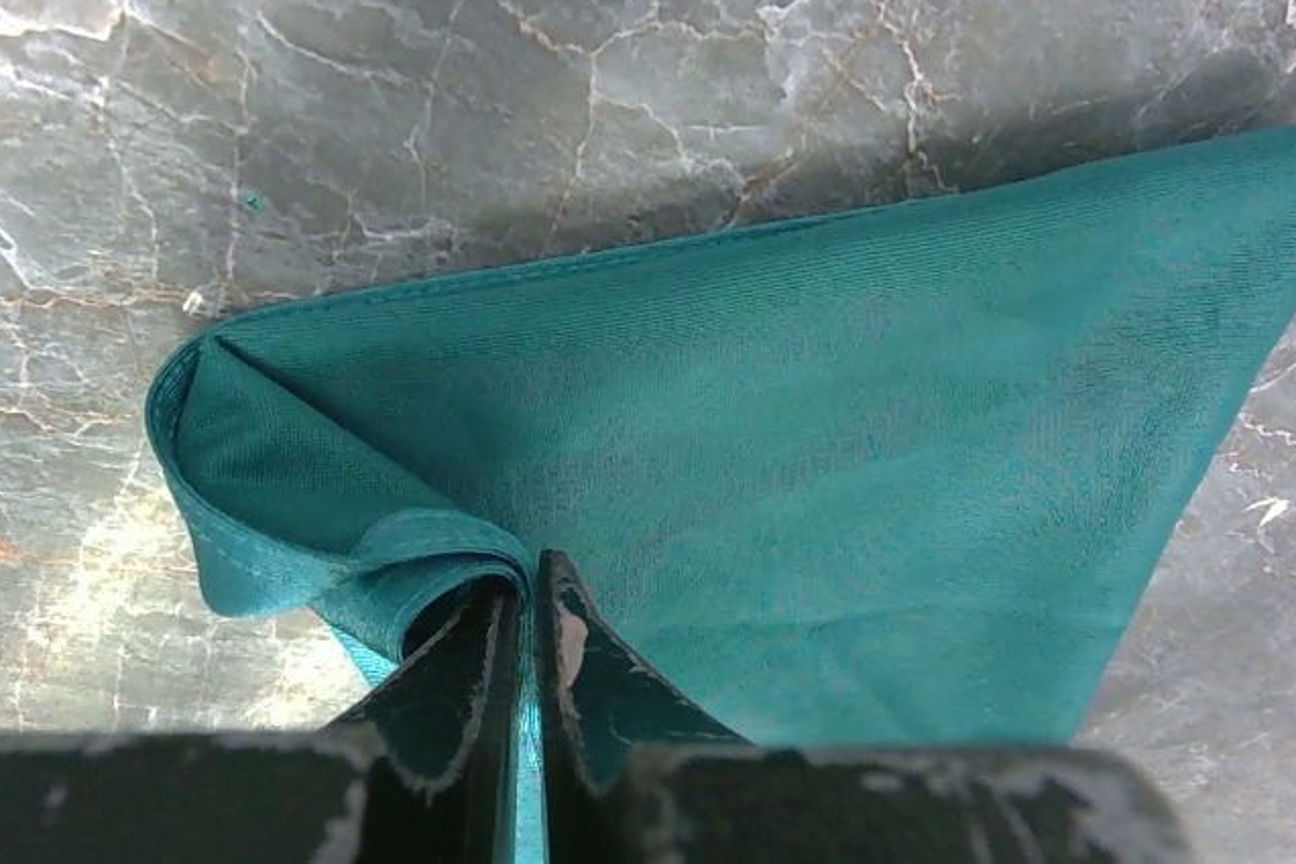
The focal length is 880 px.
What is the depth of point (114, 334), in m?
0.129
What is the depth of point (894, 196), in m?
0.136
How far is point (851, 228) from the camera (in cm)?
13.5
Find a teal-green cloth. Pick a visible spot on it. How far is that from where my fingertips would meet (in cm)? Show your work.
Where the fingertips would meet: pixel (527, 574), depth ~ 14.9 cm
Teal-green cloth: pixel (851, 425), depth ~ 16.5 cm
Forward = object depth - fingertip depth = 16.5 - 14.9 = 1.6 cm
Right of the fingertips ~ 6.1 cm
Down from the fingertips ~ -2.6 cm
Total distance = sqrt(forward**2 + right**2 + down**2) = sqrt(1.6**2 + 6.1**2 + (-2.6)**2) = 6.8 cm
